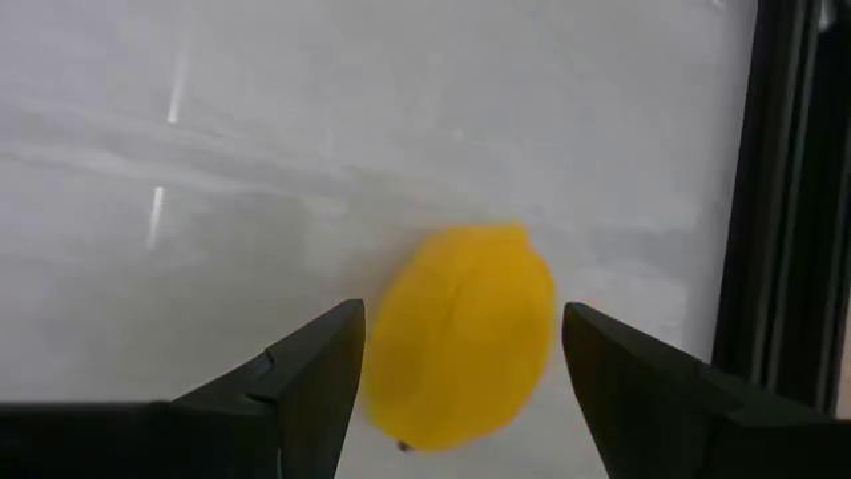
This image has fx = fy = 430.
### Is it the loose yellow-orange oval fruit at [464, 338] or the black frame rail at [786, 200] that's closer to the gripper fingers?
Pretty sure it's the loose yellow-orange oval fruit.

